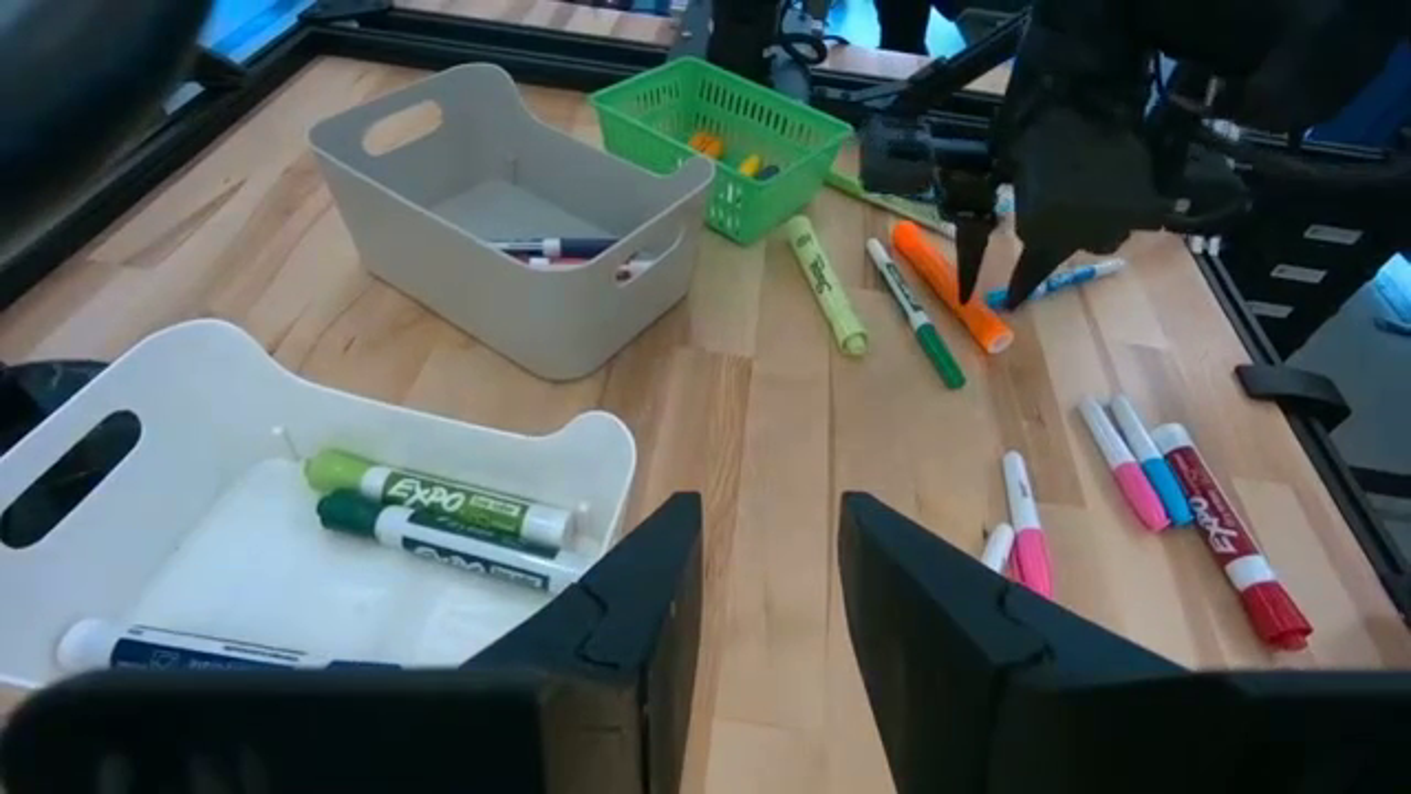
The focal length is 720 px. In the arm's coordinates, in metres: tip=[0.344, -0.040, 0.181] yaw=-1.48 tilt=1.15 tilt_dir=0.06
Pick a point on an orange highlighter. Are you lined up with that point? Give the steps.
Orange highlighter: at (913, 245)
Going straight down, the gripper lands: below the picture
Offset right in the picture ≈ 0.137 m
Offset up in the picture ≈ 0.353 m
Picture right, in the arm's axes = (cos(yaw), sin(yaw)) = (cos(-1.48), sin(-1.48)) = (0.091, -0.996)
Picture up, in the arm's axes = (-sin(yaw), cos(yaw)) = (0.996, 0.091)
Move = offset right * picture right + offset up * picture up = 0.137 * (0.091, -0.996) + 0.353 * (0.996, 0.091) = (0.364, -0.104) m
Target = tip + move = (0.344, -0.040) + (0.364, -0.104) = (0.708, -0.144) m
Distance to move = sqrt(0.364^2 + (-0.104)^2) = 0.379 m
Lined up (within 0.02 m)? 0.379 >= 0.02, so no
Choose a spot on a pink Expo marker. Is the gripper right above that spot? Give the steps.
Pink Expo marker: at (1134, 484)
Going straight down, the gripper lands: below the picture
Offset right in the picture ≈ 0.215 m
Offset up in the picture ≈ 0.164 m
Picture right, in the arm's axes = (cos(yaw), sin(yaw)) = (cos(-1.48), sin(-1.48)) = (0.091, -0.996)
Picture up, in the arm's axes = (-sin(yaw), cos(yaw)) = (0.996, 0.091)
Move = offset right * picture right + offset up * picture up = 0.215 * (0.091, -0.996) + 0.164 * (0.996, 0.091) = (0.183, -0.199) m
Target = tip + move = (0.344, -0.040) + (0.183, -0.199) = (0.527, -0.239) m
Distance to move = sqrt(0.183^2 + (-0.199)^2) = 0.270 m
Lined up (within 0.02 m)? 0.270 >= 0.02, so no
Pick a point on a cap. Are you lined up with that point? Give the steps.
Cap: at (336, 470)
Going straight down, the gripper lands: below the picture
Offset right in the picture ≈ -0.165 m
Offset up in the picture ≈ 0.139 m
Picture right, in the arm's axes = (cos(yaw), sin(yaw)) = (cos(-1.48), sin(-1.48)) = (0.091, -0.996)
Picture up, in the arm's axes = (-sin(yaw), cos(yaw)) = (0.996, 0.091)
Move = offset right * picture right + offset up * picture up = -0.165 * (0.091, -0.996) + 0.139 * (0.996, 0.091) = (0.123, 0.177) m
Target = tip + move = (0.344, -0.040) + (0.123, 0.177) = (0.467, 0.137) m
Distance to move = sqrt(0.123^2 + 0.177^2) = 0.216 m
Lined up (within 0.02 m)? 0.216 >= 0.02, so no
